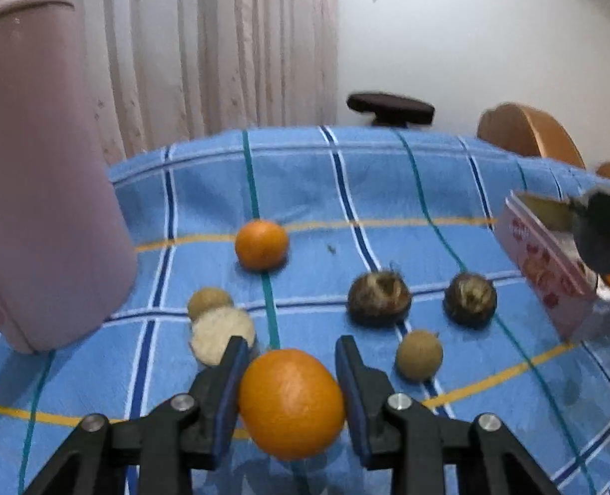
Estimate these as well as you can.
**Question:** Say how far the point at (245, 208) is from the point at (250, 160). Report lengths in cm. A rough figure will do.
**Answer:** Just about 4 cm.

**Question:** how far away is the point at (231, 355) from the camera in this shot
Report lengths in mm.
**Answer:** 99 mm or so.

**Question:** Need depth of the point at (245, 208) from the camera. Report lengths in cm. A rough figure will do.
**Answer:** About 25 cm from the camera.

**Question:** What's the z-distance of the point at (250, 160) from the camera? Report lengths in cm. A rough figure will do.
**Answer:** The depth is 26 cm.

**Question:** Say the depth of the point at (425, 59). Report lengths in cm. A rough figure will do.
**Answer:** I'd estimate 192 cm.

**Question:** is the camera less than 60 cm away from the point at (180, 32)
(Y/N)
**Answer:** N

